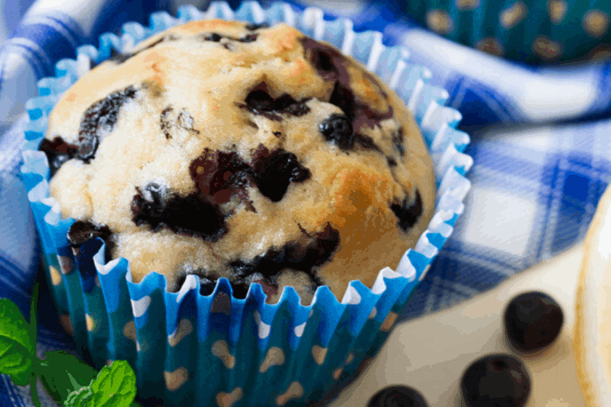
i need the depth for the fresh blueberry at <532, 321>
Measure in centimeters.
19.7
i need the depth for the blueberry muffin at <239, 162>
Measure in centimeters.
17.7
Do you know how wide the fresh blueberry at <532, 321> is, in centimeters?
1.1
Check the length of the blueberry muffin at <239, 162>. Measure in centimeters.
6.4
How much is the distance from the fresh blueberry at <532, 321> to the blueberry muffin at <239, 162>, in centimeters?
6.3
